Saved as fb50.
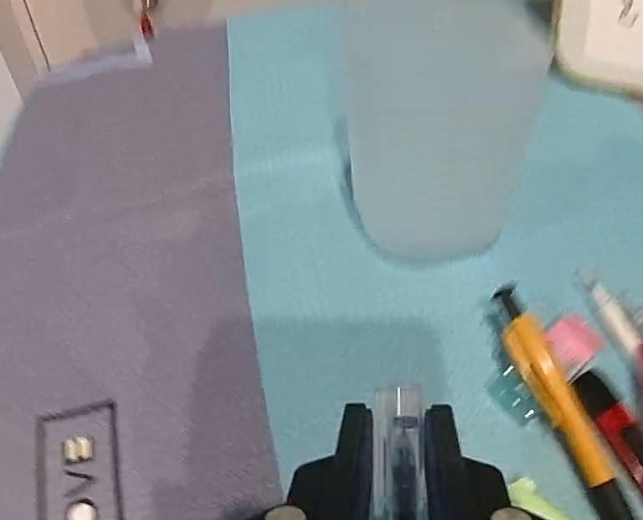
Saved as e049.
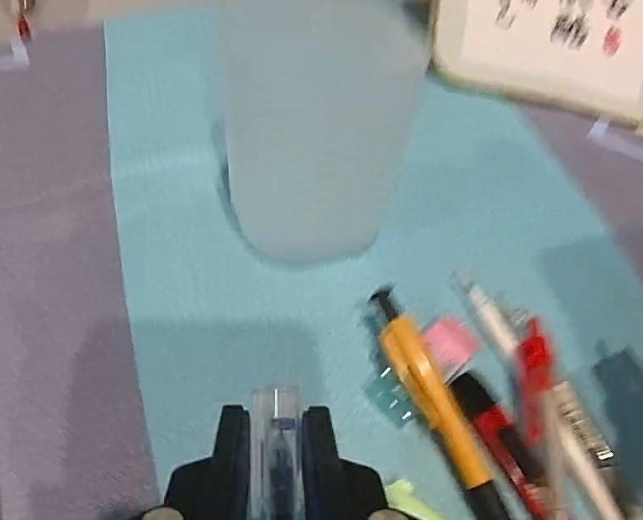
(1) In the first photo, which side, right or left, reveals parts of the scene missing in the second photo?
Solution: Left
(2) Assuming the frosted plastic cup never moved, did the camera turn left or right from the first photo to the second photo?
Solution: Right
